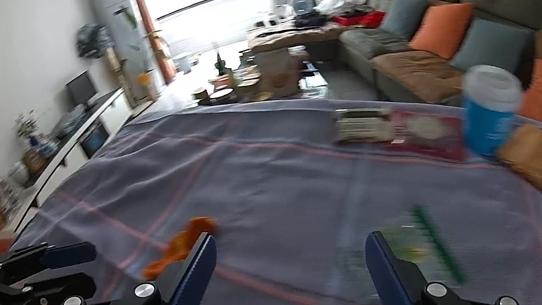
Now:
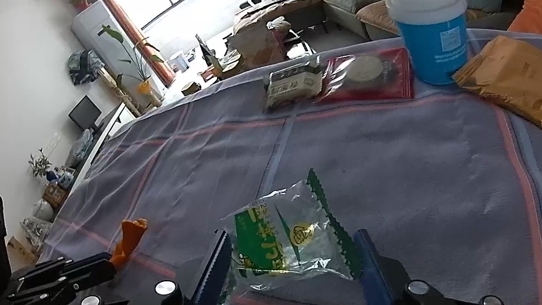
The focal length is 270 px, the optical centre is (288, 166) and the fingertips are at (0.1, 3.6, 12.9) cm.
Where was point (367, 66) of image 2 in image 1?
[429, 127]
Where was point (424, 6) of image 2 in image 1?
[496, 96]
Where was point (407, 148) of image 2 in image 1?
[464, 200]
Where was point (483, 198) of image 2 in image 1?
[516, 242]
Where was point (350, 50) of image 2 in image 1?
[412, 108]
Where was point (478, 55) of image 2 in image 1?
[512, 136]
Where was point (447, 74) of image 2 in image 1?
[490, 148]
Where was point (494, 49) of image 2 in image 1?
[525, 134]
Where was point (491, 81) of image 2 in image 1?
[522, 160]
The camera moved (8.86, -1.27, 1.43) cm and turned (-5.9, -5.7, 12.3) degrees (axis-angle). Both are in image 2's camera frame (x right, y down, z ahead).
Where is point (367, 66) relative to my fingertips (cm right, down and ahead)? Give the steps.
In image 1: (429, 127)
Lens distortion: too large to triangulate
Depth by eye: about 21.4 cm
Right of the camera: about 6.7 cm
Down from the camera: about -8.6 cm
From the fingertips = (right, down, depth) - fingertips = (6.7, -8.6, 21.4) - (0.1, 3.6, 12.9) = (6.6, -12.2, 8.5) cm
If I closed now, would that point be between the fingertips? no
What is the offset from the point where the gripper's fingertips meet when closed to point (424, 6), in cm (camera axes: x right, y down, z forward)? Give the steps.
In image 1: (496, 96)
Lens distortion: too large to triangulate
Depth by eye: about 13.4 cm
Right of the camera: about 8.7 cm
Down from the camera: about -10.3 cm
From the fingertips = (right, down, depth) - fingertips = (8.7, -10.3, 13.4) - (0.1, 3.6, 12.9) = (8.6, -13.9, 0.5) cm
If I closed now, would that point be between the fingertips? no
